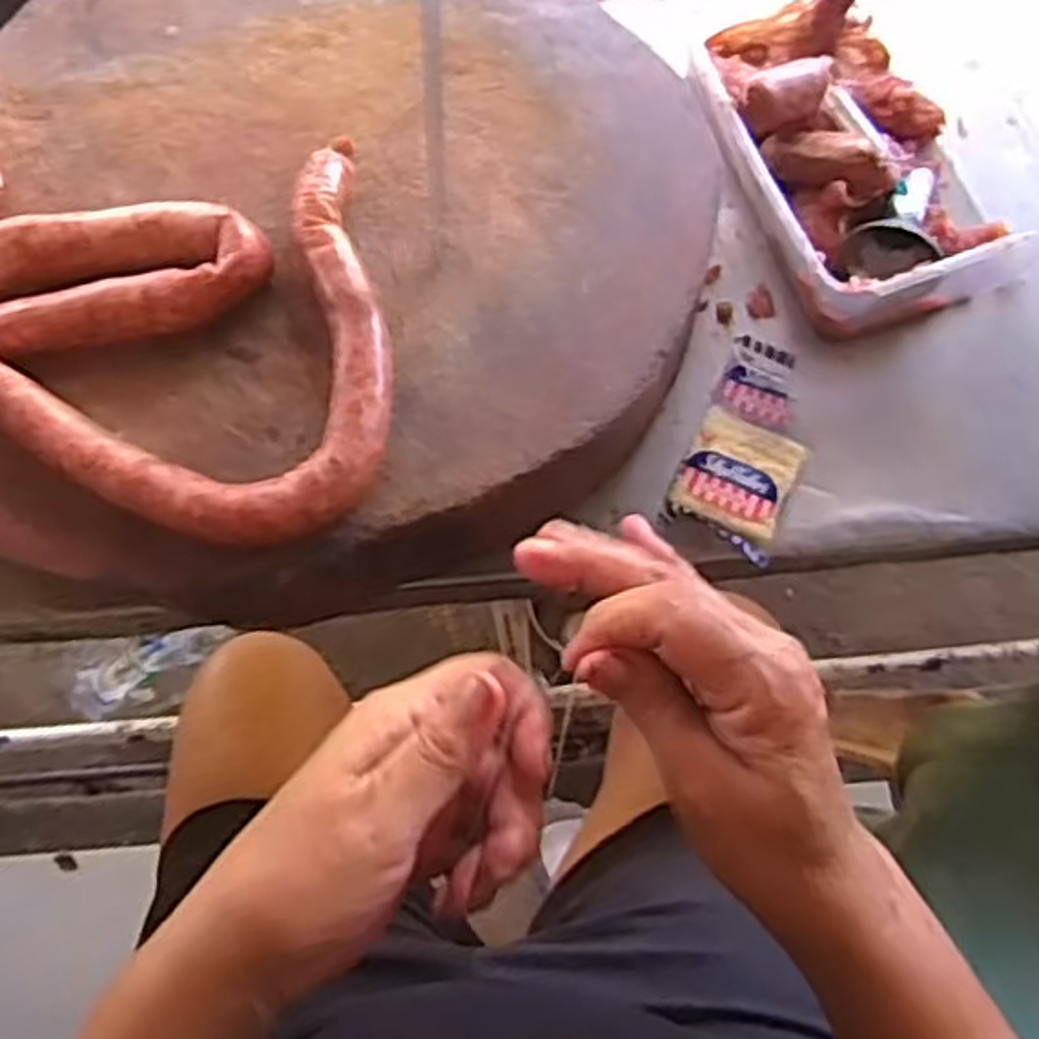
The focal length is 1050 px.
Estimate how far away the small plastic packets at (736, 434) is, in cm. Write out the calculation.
Opposite edges: (791, 353), (715, 529)
True size ≈ 10.6 cm
Size in pixels = √((791 − 715)² + (529 − 353)²) = 192 px
Distance from the camera = focal length × true size / size in pixels = 1050 × 10.6 / 192 = 58.0 cm
